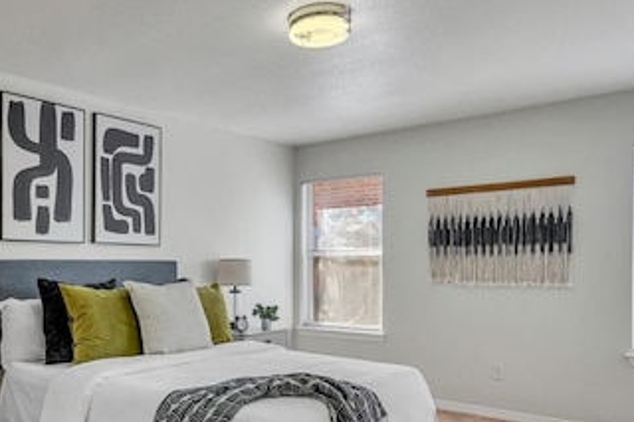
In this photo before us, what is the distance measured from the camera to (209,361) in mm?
3298

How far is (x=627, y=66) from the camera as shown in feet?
13.5

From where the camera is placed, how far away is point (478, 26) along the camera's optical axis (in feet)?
10.9

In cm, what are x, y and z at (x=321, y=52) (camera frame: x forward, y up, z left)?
(356, 87, 0)

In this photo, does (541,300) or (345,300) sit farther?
(345,300)

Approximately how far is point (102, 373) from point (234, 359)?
32.5 inches

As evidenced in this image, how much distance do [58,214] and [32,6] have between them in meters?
1.50

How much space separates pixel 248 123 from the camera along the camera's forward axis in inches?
202

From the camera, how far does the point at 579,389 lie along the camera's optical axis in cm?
469

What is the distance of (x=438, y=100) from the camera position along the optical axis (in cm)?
467

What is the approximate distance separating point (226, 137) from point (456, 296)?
236 centimetres

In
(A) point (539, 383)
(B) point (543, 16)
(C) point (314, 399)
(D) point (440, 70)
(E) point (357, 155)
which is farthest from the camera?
(E) point (357, 155)

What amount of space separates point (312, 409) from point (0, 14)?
7.54 feet

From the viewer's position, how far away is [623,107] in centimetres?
469

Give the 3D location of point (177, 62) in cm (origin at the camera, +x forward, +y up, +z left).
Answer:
(354, 86, 83)

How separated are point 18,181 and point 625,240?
409 cm

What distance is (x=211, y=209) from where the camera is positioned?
5.08m

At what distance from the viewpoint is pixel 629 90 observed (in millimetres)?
4665

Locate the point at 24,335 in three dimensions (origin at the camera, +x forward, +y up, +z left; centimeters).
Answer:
(328, -73, 173)

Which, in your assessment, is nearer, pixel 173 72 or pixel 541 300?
pixel 173 72

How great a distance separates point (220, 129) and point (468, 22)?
253 cm

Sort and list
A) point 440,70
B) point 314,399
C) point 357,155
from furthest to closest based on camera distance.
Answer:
point 357,155 > point 440,70 > point 314,399

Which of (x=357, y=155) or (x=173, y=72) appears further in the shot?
(x=357, y=155)
